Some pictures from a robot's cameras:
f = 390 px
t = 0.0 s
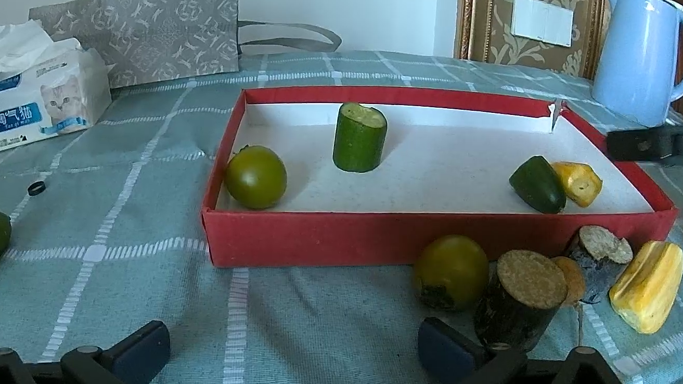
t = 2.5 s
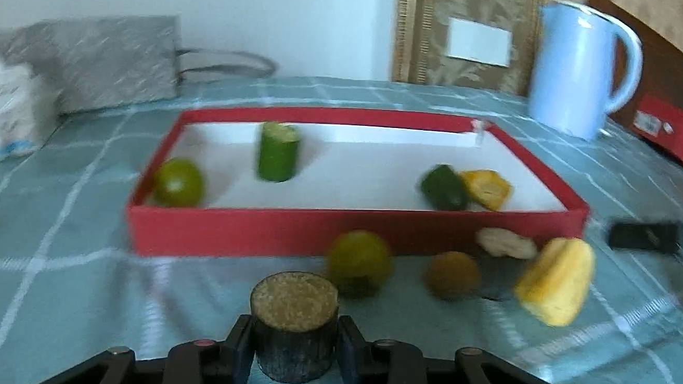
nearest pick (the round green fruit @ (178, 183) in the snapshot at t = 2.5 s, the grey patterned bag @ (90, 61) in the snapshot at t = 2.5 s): The round green fruit
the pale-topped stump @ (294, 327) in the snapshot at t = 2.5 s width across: 0.029 meters
